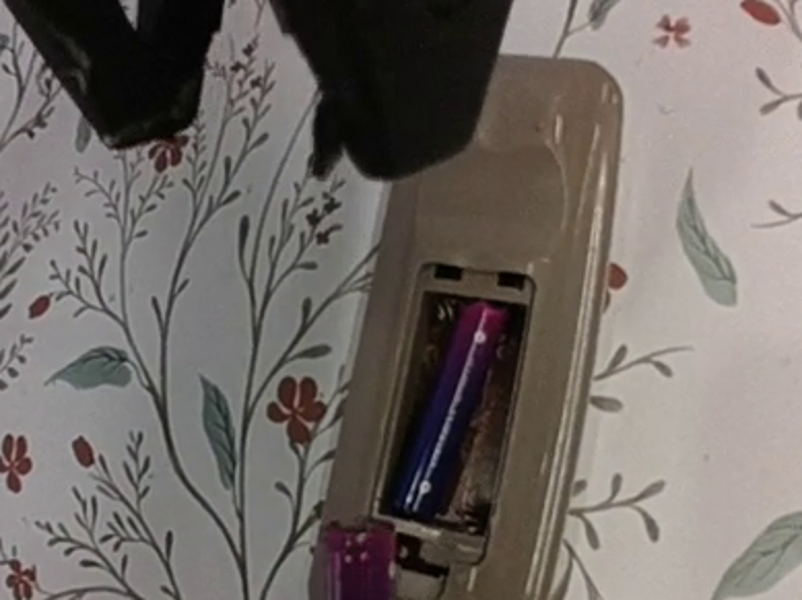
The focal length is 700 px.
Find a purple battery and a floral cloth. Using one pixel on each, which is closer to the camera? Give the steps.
Purple battery: at (429, 471), depth ≈ 13.4 cm
Floral cloth: at (25, 372), depth ≈ 19.9 cm
Compare the depths: 13.4 < 19.9
Closer: purple battery
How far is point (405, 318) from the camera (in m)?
0.14
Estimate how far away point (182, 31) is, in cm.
9.0
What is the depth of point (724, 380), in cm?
13.5
